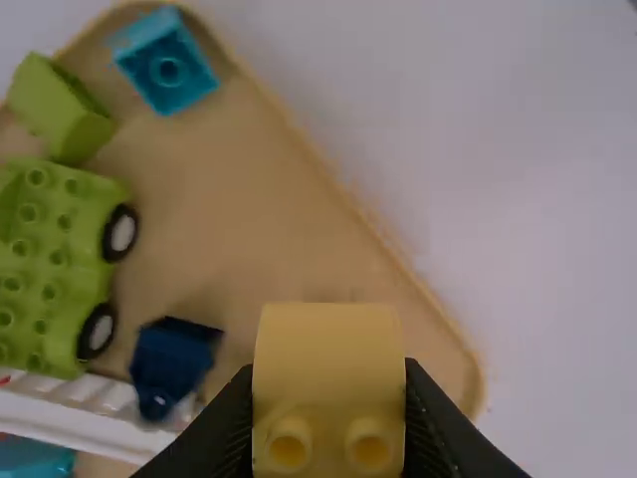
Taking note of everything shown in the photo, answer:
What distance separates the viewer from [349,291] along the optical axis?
20.0 centimetres

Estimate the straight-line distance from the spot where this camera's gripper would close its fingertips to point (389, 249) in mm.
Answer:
112

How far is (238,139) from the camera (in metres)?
0.19

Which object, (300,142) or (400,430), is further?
(300,142)

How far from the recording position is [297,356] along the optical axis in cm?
8.6

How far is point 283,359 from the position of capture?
8.6 cm

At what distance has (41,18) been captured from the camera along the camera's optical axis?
186 mm

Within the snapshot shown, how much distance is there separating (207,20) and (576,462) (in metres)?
0.30

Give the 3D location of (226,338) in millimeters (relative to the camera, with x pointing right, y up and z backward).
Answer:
(-52, -49, -200)

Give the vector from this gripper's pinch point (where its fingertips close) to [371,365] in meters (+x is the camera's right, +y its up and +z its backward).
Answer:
(0.009, 0.008, 0.010)

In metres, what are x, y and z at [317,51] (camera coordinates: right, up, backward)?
(-0.005, 0.096, -0.194)

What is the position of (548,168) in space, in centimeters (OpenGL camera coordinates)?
(11.6, 3.9, -20.2)

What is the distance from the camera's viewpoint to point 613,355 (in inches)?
8.28

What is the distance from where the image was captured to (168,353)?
0.17m

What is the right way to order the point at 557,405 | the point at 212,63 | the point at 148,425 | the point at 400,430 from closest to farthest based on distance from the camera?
the point at 400,430 < the point at 148,425 < the point at 212,63 < the point at 557,405

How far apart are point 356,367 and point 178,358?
0.11 metres

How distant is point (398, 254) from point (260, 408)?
0.13m

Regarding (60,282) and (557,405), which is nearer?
(60,282)

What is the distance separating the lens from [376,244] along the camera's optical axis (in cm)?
19.8

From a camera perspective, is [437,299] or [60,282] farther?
[437,299]

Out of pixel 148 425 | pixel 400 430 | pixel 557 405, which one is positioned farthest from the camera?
pixel 557 405

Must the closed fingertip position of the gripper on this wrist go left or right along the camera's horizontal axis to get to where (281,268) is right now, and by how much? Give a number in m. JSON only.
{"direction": "left", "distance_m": 0.024}

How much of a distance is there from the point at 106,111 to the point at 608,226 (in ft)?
0.86

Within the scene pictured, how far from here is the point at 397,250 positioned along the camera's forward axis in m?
0.20

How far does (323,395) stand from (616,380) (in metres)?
0.21

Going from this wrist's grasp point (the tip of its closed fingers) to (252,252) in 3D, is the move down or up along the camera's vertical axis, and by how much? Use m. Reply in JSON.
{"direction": "up", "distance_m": 0.030}

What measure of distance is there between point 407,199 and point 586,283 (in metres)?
0.11
